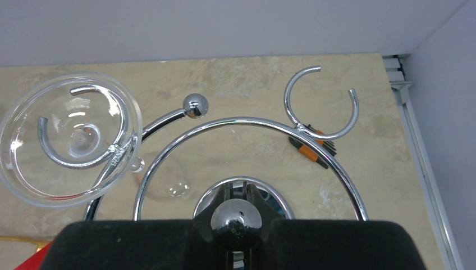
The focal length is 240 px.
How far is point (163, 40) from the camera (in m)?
0.40
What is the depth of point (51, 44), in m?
0.39
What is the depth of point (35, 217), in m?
0.35
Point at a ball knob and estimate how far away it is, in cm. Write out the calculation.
Location: (195, 102)
Endpoints: (195, 93), (195, 118)
Size in the image = 118 - 93 = 25 px
Physical size ~ 1.3 cm
Distance from the camera = focal length * physical size / size in the image = 240 * 1.3 / 25 = 12.5 cm
